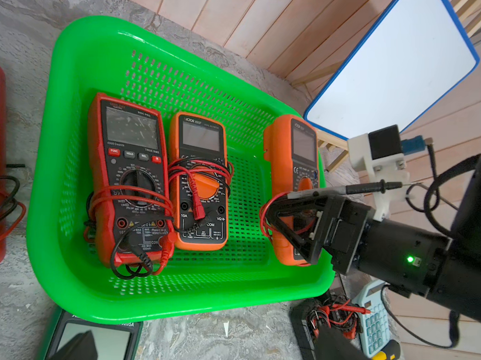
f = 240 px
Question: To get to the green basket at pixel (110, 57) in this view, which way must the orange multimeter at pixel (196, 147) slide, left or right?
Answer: Left

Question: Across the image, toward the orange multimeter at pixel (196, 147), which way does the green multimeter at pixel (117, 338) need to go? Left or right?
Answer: Right

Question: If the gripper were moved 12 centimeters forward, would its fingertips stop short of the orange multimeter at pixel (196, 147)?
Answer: Yes

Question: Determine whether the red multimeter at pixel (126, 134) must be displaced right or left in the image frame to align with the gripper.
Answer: Right

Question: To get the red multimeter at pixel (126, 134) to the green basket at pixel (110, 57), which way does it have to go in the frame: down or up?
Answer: Up

